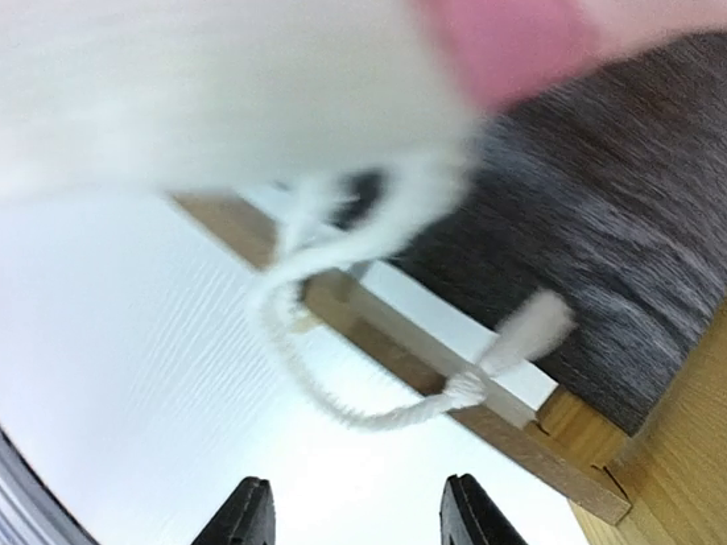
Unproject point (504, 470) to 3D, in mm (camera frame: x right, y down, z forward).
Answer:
(75, 105, 217)

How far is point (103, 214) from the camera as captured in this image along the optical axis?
0.827 ft

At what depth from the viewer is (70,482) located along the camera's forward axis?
265 mm

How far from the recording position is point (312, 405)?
0.762 feet

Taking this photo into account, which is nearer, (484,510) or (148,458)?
(484,510)

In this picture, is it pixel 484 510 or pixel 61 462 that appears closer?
pixel 484 510

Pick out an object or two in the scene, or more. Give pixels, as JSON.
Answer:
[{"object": "loose white cord", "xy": [466, 382]}]

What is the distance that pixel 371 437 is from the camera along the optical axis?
227mm

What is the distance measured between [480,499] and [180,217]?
0.22 m

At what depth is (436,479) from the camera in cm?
22.2

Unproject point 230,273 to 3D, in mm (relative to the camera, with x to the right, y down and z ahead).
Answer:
(-72, 1, 238)

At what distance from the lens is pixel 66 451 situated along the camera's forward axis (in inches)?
10.40

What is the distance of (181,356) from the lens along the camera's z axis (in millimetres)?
244

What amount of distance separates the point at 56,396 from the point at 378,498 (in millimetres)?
232

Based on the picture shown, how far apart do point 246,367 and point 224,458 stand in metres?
0.06

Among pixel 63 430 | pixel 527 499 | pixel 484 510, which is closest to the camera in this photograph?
pixel 484 510

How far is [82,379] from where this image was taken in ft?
0.85

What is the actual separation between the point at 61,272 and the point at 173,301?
0.319ft
